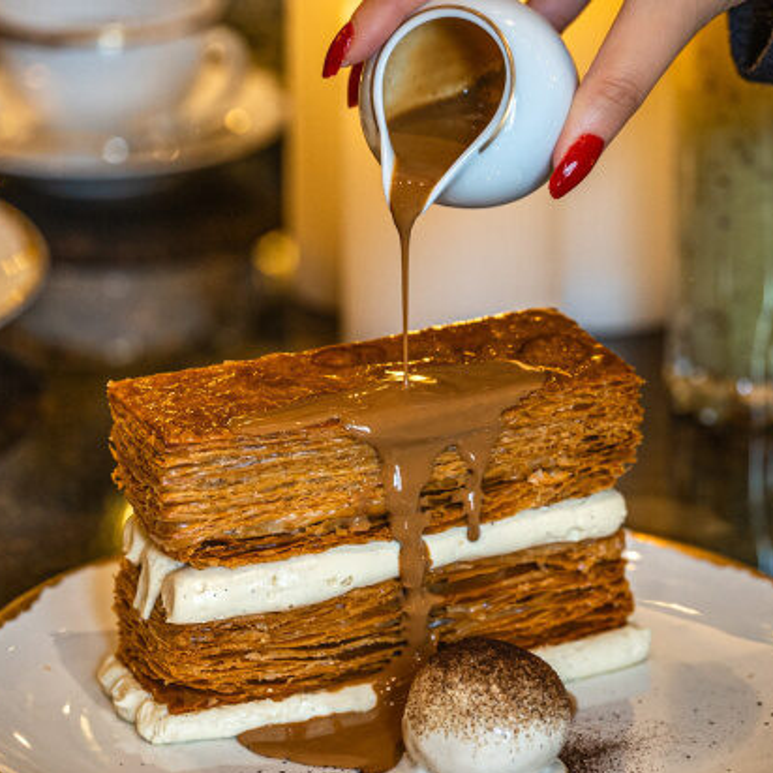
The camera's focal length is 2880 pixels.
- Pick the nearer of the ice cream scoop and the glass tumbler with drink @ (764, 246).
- The nearer one is the ice cream scoop.
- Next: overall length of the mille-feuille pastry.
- I'd say 0.129 m.
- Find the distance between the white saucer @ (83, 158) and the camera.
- I'd say 1.092 m.
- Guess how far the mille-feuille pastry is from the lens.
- It's about 0.695 m away.
